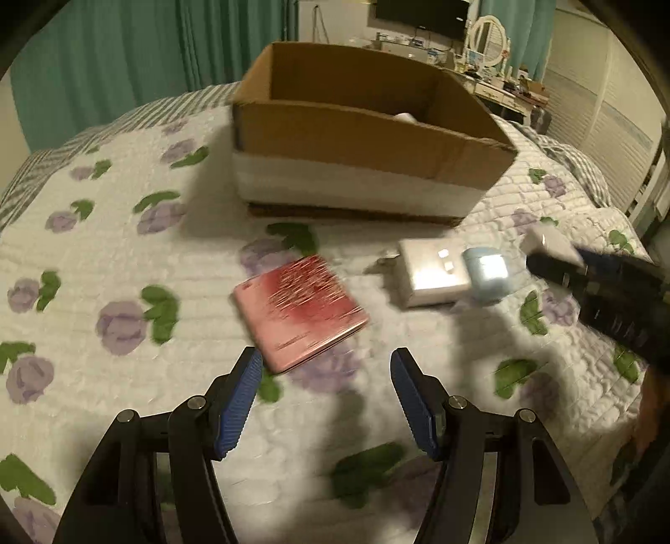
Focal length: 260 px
The estimated depth of the point at <316, 171> from the camera is 165 mm.
Measured from the camera, the point at <460, 404> is 72 mm away.
The point at <177, 257> lies at a distance from the point at <283, 343> of about 109 mm.
The point at <260, 212> and the point at <236, 370> differ in depth, and the closer of them is the point at <236, 370>.
